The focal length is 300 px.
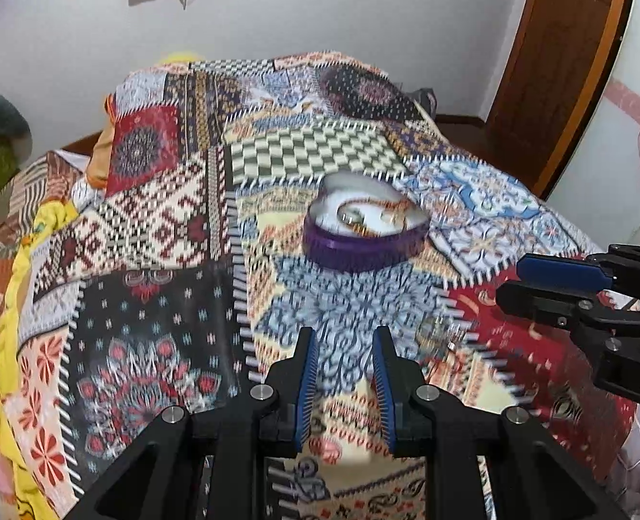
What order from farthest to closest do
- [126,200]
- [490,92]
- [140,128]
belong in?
[490,92] → [140,128] → [126,200]

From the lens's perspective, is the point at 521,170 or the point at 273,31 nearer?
the point at 273,31

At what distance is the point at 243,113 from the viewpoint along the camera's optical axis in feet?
1.719

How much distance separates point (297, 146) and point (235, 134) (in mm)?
219

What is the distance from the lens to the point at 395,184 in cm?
31.8

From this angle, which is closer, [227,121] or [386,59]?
[227,121]

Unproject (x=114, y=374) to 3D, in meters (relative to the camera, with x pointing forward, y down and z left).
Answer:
(0.149, 0.073, 0.136)

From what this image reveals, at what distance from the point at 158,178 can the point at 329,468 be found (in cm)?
30.5

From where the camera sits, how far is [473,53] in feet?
4.705

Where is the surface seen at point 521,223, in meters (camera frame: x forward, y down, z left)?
(0.295, -0.045, -0.241)

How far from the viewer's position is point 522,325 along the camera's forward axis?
16.7 cm

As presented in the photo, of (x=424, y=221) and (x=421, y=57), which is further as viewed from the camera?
(x=421, y=57)

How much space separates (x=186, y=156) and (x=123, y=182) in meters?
0.135

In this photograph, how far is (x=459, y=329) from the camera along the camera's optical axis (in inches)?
6.99

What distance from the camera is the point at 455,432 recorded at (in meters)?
0.059

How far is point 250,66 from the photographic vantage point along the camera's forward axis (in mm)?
691

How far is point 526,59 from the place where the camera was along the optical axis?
1256 mm

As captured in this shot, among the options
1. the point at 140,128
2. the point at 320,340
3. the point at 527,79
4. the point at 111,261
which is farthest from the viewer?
the point at 527,79

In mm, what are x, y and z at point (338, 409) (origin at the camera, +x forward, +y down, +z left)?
(149, 82, -9)

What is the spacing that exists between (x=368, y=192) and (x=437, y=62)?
1825mm

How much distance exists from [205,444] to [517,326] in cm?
19.6

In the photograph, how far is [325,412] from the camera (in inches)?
5.80
